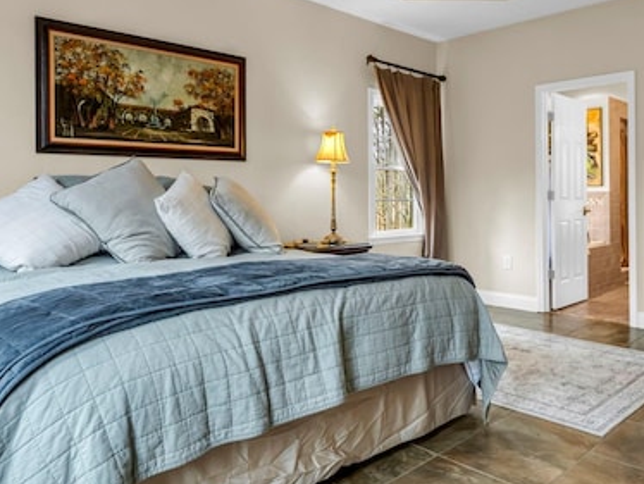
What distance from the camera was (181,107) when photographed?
3750mm

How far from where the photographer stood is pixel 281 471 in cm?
199

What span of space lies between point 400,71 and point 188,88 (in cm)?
217

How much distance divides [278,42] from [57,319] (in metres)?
3.19

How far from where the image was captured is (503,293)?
527 cm

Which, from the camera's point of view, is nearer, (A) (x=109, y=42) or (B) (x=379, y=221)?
(A) (x=109, y=42)

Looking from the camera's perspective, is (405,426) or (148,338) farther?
(405,426)

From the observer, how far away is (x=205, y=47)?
3866 millimetres

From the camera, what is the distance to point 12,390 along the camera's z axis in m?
1.44

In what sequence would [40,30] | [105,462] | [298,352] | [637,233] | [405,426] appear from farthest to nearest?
[637,233] > [40,30] > [405,426] > [298,352] > [105,462]

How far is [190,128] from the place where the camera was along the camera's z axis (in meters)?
3.80

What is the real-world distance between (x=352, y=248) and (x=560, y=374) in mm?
1688

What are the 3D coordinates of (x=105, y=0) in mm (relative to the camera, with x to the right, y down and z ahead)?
(-1290, -1467, 3428)

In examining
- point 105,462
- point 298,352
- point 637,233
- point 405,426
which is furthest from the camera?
point 637,233

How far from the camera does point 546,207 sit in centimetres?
490

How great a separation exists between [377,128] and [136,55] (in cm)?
230

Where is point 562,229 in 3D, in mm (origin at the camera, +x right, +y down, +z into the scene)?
(2312, -116, 5084)

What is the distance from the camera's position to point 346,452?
7.18ft

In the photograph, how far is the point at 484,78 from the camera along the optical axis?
5.21 metres

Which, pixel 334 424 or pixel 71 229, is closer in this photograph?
pixel 334 424

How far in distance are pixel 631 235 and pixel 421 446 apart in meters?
2.98

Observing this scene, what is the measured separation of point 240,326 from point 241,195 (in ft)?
5.64

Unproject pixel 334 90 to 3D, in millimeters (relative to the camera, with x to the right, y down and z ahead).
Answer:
(124, -1300, 4666)
